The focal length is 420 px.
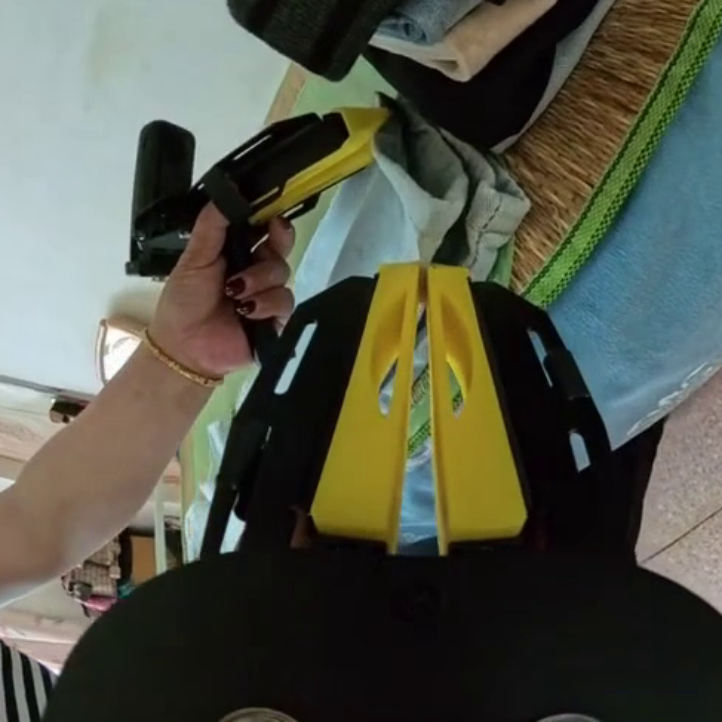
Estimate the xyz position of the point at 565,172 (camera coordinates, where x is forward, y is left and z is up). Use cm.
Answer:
(18.6, -10.7, 9.6)

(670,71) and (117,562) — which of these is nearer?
(670,71)

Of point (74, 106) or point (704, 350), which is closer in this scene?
point (704, 350)

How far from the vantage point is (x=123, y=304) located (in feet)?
4.607

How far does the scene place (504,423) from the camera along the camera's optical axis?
75 mm

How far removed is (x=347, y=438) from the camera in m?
0.077

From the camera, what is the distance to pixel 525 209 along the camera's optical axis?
205 millimetres

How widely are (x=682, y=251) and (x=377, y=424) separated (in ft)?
0.633

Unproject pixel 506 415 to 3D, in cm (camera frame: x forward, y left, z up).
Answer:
(7.7, -2.7, -1.1)

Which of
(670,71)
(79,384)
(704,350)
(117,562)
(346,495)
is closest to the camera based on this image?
(346,495)

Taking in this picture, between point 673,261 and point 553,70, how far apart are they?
124 millimetres

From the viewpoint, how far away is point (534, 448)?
72 millimetres

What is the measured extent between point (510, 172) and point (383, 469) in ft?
0.718

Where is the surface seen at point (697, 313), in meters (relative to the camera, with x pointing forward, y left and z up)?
(0.191, -0.193, 0.019)

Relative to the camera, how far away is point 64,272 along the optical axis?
124.9 centimetres

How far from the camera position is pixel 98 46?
787 mm

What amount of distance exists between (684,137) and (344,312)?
0.176 m

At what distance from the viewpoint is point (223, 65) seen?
0.915 meters

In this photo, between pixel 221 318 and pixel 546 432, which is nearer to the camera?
pixel 546 432

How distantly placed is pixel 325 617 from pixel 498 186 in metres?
0.225

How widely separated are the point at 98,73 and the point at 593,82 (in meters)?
1.243

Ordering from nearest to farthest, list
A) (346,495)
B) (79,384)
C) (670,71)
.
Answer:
(346,495) → (670,71) → (79,384)

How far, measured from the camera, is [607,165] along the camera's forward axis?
6.45 inches
